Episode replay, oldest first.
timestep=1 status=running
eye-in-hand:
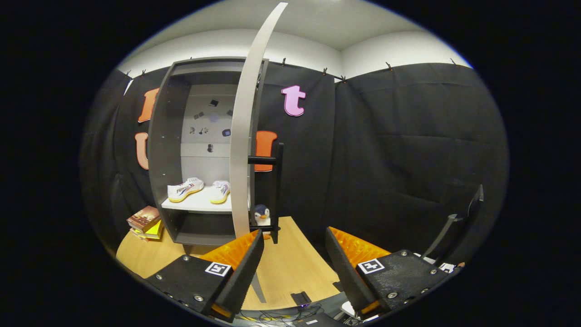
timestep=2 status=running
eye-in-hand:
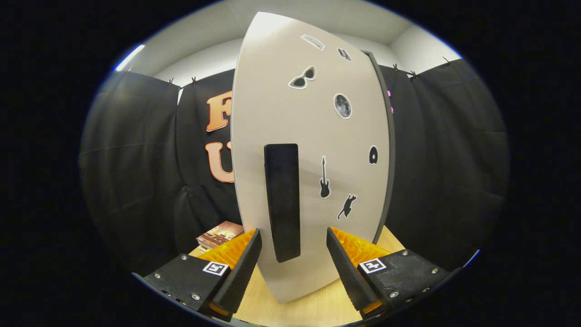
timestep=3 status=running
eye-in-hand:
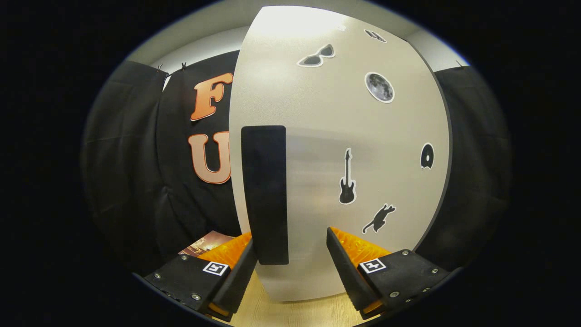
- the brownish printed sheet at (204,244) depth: 45.3 cm
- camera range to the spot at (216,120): 61.2 cm
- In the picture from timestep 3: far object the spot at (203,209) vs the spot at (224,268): The spot at (203,209)
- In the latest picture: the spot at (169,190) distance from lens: 64.5 cm
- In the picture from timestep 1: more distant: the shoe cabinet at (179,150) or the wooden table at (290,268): The shoe cabinet
